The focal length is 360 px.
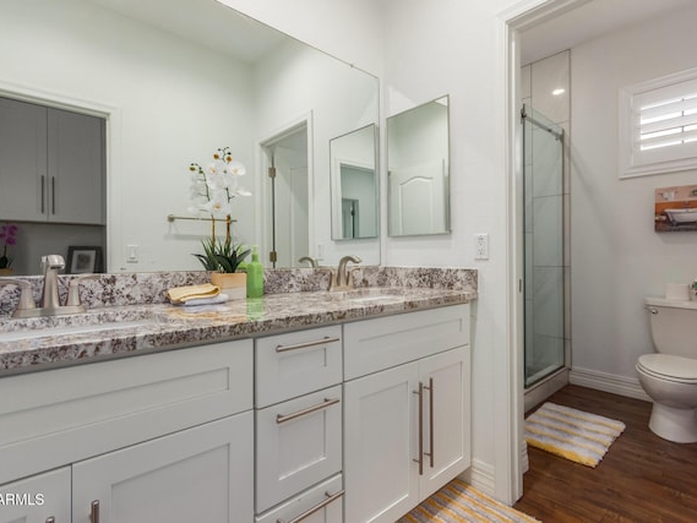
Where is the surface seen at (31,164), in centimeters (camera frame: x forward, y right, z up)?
(111, -98, 30)

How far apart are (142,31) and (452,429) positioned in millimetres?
1962

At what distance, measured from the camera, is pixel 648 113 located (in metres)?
2.48

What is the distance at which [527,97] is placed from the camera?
9.91 ft

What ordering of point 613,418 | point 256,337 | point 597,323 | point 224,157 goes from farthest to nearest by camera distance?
point 597,323 → point 613,418 → point 224,157 → point 256,337

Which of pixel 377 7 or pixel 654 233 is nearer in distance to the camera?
pixel 377 7

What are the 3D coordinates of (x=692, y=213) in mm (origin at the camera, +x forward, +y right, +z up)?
(2268, 2169, 301)

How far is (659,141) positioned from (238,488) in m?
3.15

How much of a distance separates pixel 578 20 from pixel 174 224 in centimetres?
290

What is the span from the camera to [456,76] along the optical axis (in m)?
1.70

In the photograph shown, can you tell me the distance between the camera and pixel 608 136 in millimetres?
2642

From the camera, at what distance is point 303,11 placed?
68.5 inches

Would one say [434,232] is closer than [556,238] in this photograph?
Yes

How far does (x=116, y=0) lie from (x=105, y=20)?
0.29ft

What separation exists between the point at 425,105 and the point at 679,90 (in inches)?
74.1

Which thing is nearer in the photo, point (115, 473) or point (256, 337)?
point (115, 473)

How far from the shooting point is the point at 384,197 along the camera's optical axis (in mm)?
2095

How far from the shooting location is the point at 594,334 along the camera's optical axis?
275 cm

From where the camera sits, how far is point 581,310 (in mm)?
2810

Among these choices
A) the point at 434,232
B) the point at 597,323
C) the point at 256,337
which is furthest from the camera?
the point at 597,323

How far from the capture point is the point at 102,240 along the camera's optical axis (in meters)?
1.23

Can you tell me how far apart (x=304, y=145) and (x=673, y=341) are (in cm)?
257

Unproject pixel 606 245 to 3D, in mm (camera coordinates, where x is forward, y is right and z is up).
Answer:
(2663, 1912, 118)
